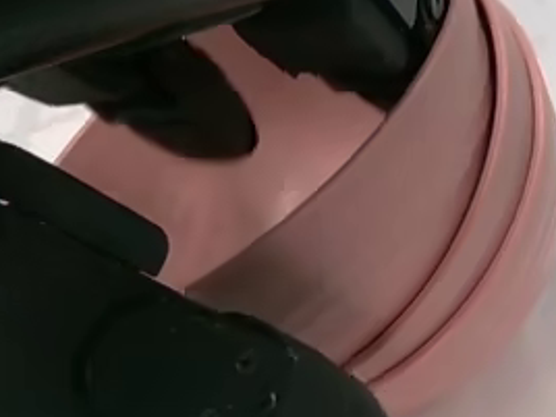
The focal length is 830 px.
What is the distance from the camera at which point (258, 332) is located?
0.357 feet

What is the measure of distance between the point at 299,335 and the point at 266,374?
26mm

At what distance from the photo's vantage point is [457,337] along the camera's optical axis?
155 mm

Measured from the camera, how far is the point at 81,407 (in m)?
0.10

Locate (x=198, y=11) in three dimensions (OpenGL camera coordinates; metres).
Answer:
(-0.008, 0.019, -0.078)

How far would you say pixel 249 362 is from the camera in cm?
10.7

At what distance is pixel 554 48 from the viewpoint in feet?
1.09

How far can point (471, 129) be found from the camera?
0.14 meters

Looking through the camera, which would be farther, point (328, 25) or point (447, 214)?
point (447, 214)

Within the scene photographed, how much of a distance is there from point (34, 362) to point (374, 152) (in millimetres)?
60

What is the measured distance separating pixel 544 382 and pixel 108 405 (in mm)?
142

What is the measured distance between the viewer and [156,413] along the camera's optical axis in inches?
3.94

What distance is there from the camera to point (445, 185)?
0.14 meters

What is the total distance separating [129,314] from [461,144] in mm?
67

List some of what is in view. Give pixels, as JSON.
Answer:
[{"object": "innermost bowl", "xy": [339, 169]}]

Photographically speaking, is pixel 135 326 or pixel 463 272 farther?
pixel 463 272

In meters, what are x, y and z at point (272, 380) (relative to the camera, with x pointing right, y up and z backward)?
(-0.001, -0.023, -0.110)
